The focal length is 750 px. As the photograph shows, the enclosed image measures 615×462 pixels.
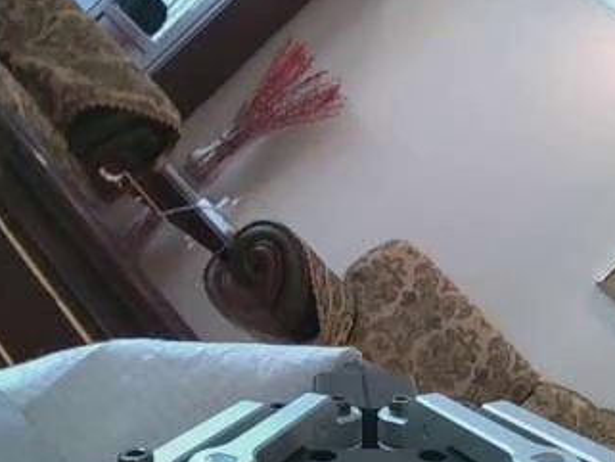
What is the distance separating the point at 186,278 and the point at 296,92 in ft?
7.64

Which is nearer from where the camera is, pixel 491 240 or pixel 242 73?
pixel 491 240

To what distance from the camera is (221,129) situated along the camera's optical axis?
11.349ft

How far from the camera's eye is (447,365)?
102.09 inches

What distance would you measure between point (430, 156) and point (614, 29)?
0.95m

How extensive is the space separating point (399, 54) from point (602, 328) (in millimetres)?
1460

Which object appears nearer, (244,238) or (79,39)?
(79,39)

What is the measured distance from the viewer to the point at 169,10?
3309 mm

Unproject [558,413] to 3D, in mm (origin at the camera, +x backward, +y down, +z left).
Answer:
(-2464, 599, -826)

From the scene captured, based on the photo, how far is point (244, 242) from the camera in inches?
88.26

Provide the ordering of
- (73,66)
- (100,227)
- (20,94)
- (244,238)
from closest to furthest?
(100,227) → (20,94) → (73,66) → (244,238)

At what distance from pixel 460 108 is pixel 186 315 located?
100.25 inches

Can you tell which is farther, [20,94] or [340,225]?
[340,225]

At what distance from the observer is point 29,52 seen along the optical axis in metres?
1.83

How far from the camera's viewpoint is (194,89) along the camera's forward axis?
340.1 centimetres

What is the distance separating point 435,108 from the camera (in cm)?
323.8

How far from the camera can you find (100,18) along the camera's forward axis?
3308 mm

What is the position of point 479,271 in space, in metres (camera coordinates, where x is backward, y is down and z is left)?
(-2.991, 0.160, -0.688)

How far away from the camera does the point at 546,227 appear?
2976mm

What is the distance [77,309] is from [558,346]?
2.31m

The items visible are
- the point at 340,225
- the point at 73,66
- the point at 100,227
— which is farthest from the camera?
the point at 340,225

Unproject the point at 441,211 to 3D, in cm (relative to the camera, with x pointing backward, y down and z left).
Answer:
(-310.0, -8.0, -55.5)

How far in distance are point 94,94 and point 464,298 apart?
154.0 cm
